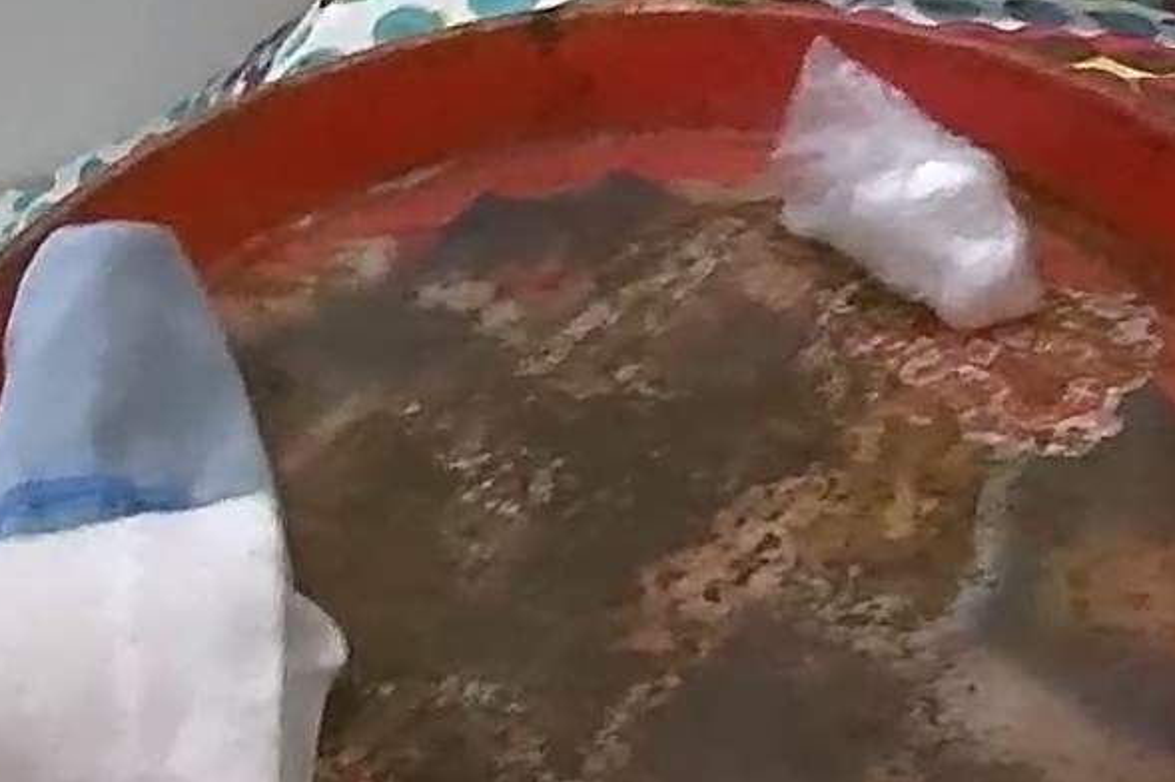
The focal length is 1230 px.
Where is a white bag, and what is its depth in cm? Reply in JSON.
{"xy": [870, 176], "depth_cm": 26.5}
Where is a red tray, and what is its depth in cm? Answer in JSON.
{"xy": [771, 617], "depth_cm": 21.7}
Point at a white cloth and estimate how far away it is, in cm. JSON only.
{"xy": [106, 707], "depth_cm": 15.1}
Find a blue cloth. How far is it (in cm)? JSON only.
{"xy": [128, 409], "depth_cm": 20.9}
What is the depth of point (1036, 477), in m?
0.242
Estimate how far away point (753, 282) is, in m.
0.288
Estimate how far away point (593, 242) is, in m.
0.299
